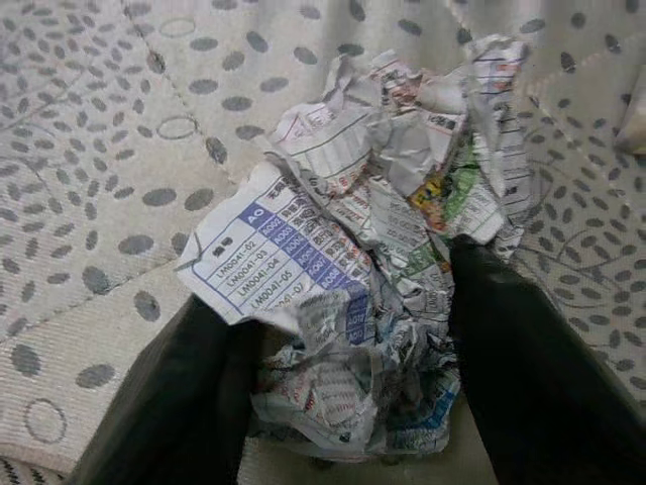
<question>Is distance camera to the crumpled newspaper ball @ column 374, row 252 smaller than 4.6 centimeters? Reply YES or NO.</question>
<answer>NO</answer>
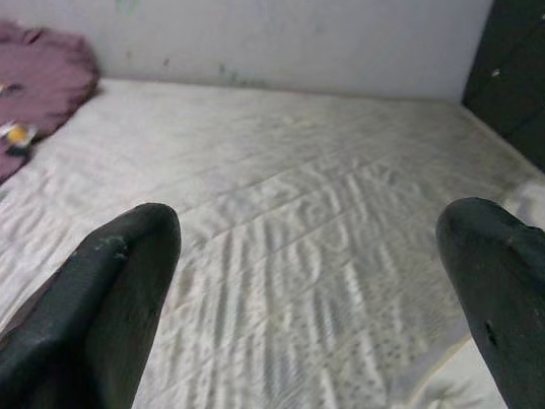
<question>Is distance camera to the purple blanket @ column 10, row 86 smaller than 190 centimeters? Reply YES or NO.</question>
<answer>YES</answer>
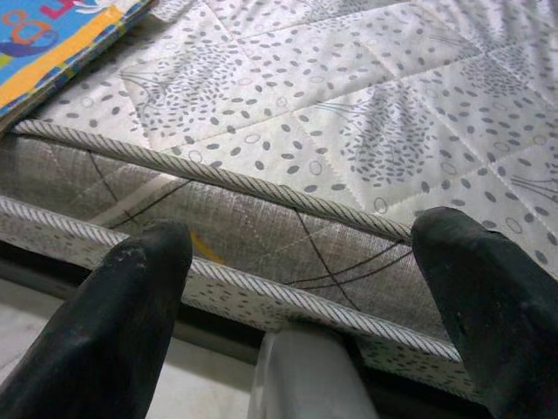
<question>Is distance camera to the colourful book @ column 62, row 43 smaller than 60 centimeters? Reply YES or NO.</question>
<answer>YES</answer>
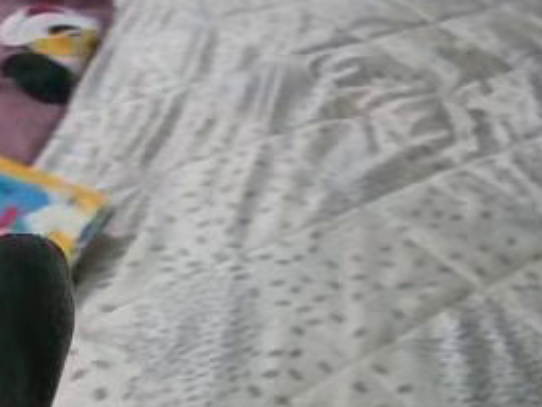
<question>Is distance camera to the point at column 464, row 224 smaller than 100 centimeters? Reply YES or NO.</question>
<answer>YES</answer>
